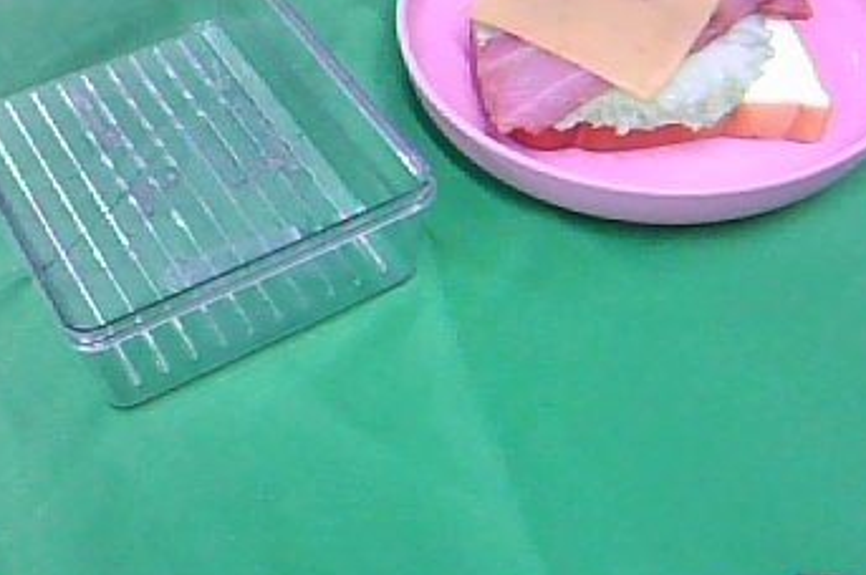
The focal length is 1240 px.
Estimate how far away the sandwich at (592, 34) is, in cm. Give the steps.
Physical size: about 13.2 cm
Edges: (473, 34), (799, 34)
Apparent size = 799 - 473 = 326 px
Distance = focal length * physical size / apparent size = 1240 * 13.2 / 326 = 50.2 cm
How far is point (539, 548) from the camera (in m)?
0.392
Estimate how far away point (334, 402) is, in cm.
42.7
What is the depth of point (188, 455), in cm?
41.5
